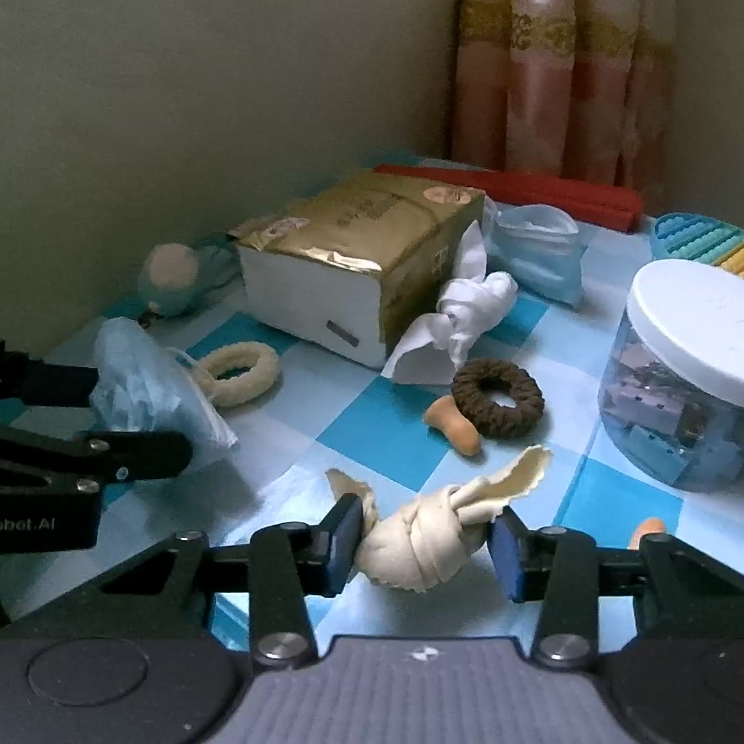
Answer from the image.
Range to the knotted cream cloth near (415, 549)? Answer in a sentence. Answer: The knotted cream cloth near (415, 549) lies at roughly 0.127 m from the camera.
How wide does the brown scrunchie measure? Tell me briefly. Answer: The true width of the brown scrunchie is 0.047 m.
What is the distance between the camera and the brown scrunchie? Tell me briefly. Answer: The scene depth at the brown scrunchie is 0.239 m.
